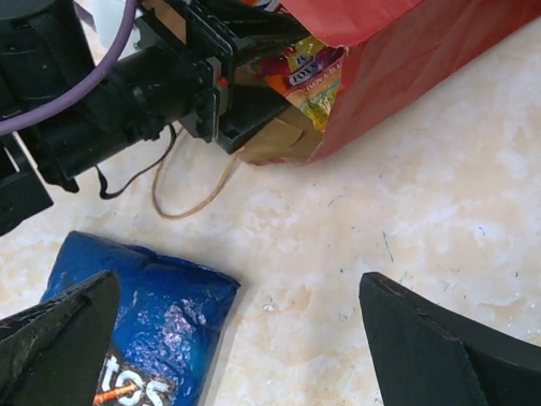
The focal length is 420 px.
### which is nearer, the point at (465, 69) or the point at (417, 365)
A. the point at (465, 69)
B. the point at (417, 365)
B.

### Give me the depth of the point at (236, 386).
A. 31.2 centimetres
B. 14.5 centimetres
A.

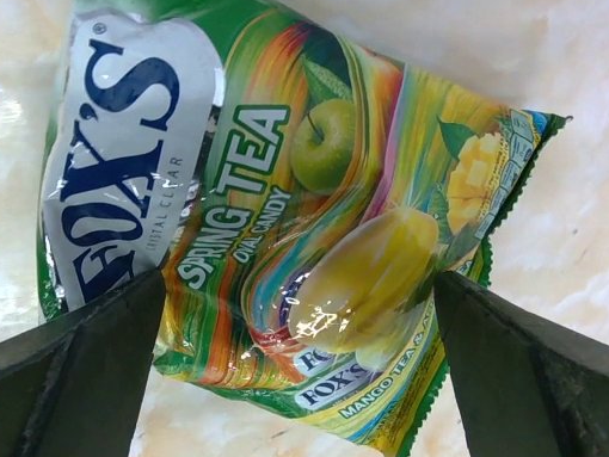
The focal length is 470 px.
### which is nearer, the point at (394, 315) or the point at (567, 130)
A. the point at (567, 130)
B. the point at (394, 315)
B.

### Give me the depth of the point at (160, 29).
A. 36.2 centimetres
B. 23.6 centimetres
C. 10.0 centimetres
D. 15.4 centimetres
C.

